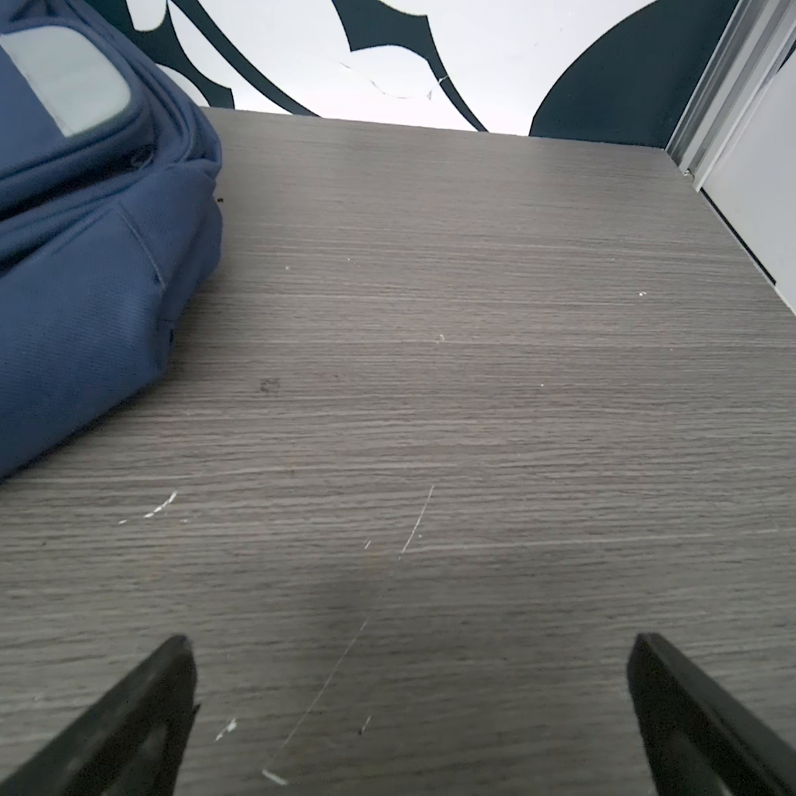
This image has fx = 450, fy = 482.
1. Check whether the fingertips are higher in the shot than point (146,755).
yes
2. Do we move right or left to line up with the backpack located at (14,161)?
left
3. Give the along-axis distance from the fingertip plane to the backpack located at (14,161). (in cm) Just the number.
10.5
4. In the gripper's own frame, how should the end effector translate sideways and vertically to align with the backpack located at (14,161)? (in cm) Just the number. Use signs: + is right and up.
(-14.2, 8.8)
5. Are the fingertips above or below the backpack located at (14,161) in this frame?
below
